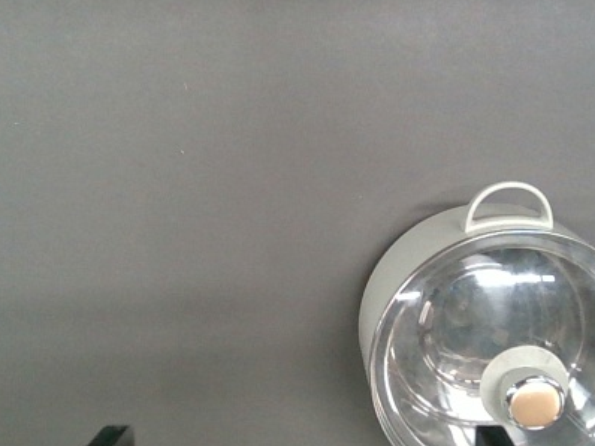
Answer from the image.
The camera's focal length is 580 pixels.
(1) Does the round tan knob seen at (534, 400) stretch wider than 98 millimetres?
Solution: No.
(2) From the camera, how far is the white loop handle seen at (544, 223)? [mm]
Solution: The depth is 467 millimetres.
